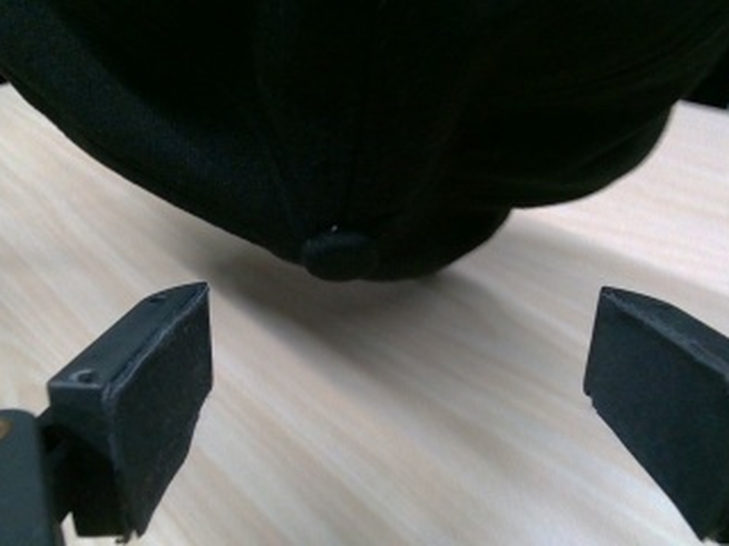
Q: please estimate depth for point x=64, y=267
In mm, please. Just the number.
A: 290
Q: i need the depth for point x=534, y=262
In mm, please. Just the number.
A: 283
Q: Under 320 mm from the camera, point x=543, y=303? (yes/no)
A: yes
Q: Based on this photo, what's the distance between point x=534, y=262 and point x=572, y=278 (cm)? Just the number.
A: 2.2
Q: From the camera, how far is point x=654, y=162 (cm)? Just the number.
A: 36.3
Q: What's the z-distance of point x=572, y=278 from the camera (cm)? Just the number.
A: 27.3
